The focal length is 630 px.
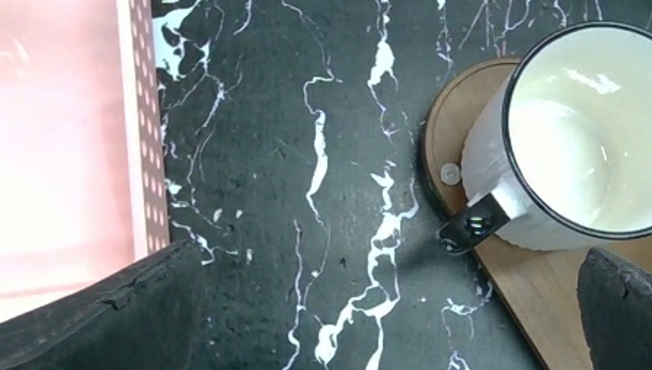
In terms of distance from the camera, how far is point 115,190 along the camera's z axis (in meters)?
0.355

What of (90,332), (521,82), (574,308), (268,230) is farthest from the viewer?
(268,230)

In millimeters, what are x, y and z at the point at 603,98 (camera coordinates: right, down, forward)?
(111, -35, 241)

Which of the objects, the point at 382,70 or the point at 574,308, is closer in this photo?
the point at 574,308

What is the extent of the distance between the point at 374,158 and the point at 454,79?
0.063m

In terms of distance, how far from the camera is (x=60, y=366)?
91mm

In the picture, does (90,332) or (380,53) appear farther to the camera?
(380,53)

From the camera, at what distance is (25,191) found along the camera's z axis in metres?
0.356

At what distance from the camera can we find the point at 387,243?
35.0 centimetres

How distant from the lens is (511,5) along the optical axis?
373 millimetres

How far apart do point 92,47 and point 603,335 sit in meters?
0.326

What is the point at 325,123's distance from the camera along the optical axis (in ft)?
1.187

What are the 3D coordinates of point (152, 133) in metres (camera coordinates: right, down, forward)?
(-0.086, -0.026, 0.328)

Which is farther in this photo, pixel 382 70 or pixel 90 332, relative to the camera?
pixel 382 70

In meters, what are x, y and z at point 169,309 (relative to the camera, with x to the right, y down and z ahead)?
(-0.031, 0.025, 0.132)

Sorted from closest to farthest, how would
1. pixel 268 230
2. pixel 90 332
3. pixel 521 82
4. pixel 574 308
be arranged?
pixel 90 332
pixel 521 82
pixel 574 308
pixel 268 230

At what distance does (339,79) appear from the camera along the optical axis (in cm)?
36.6

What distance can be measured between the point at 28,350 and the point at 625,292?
0.099 meters

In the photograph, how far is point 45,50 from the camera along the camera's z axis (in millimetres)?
368

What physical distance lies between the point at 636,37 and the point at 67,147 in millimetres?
293

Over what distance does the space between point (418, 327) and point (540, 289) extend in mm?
70

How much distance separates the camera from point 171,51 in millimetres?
370

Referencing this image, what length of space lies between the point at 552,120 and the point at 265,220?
0.564ft
